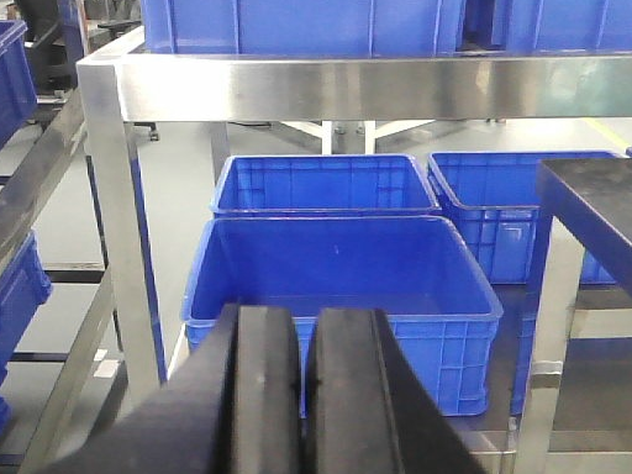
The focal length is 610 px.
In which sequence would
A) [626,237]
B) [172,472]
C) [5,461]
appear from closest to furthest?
1. [172,472]
2. [626,237]
3. [5,461]

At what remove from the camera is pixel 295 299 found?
1113 millimetres

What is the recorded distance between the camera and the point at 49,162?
106.3 cm

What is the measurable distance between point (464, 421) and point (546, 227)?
355 millimetres

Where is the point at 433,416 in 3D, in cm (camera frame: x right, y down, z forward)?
(1.6, 2.4, 8.5)

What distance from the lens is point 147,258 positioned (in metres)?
0.68

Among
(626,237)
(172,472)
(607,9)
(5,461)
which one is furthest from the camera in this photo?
(5,461)

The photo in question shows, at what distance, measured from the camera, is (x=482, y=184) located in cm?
134.3

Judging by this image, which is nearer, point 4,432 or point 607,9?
point 607,9

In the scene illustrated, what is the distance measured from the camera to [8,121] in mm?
1149

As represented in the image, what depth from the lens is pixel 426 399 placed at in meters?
0.09

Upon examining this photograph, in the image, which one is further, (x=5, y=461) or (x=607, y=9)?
(x=5, y=461)

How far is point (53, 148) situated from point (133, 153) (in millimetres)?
540

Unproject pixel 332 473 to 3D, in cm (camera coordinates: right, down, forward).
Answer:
(0.2, 2.8, 7.4)

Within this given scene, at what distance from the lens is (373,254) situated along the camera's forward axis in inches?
43.22

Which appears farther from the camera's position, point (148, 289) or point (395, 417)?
point (148, 289)

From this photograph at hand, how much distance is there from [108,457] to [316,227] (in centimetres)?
100.8

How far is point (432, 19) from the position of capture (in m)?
0.62

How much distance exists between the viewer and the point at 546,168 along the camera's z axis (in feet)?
2.07

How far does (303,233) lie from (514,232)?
1.246ft

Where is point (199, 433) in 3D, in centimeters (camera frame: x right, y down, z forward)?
(-1.4, 2.4, 7.4)

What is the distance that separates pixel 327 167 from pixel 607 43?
2.581ft
